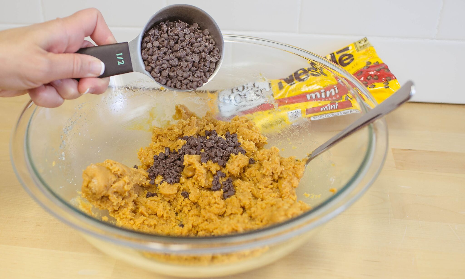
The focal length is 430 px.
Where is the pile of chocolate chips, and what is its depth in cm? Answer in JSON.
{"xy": [195, 147], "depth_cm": 41.8}
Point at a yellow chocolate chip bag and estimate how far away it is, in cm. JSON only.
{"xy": [311, 90], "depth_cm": 44.2}
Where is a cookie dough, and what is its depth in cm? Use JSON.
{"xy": [199, 180], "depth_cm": 39.1}
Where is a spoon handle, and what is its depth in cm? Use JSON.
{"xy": [369, 117], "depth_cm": 32.6}
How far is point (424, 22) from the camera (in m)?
0.501
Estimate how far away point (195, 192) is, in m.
0.385
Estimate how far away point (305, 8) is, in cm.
50.0
